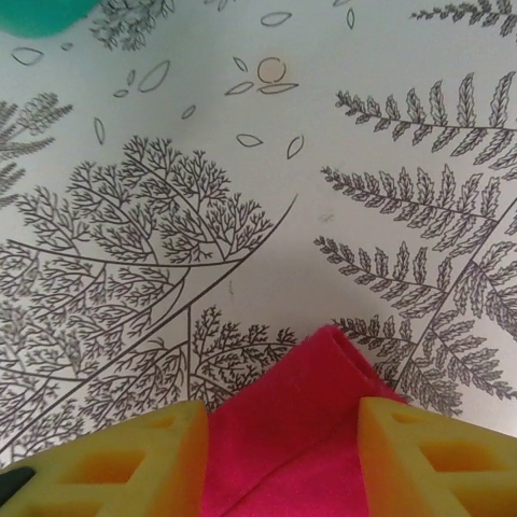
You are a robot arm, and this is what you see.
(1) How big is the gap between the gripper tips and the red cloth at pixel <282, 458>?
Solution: 1.3 centimetres
